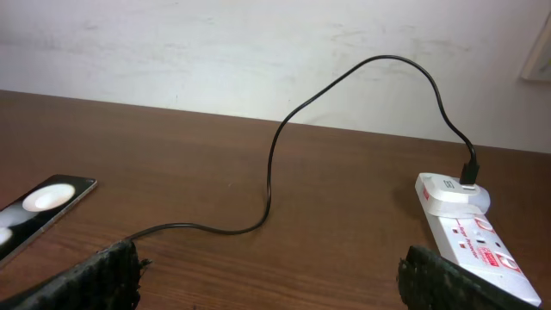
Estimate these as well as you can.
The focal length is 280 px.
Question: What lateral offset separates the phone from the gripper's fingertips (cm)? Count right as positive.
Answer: -29.7

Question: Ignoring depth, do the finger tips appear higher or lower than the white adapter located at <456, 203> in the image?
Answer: lower

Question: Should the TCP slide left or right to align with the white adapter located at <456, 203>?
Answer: right

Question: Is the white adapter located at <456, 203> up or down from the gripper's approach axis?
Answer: down

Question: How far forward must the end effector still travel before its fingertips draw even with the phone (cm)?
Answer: 20.3

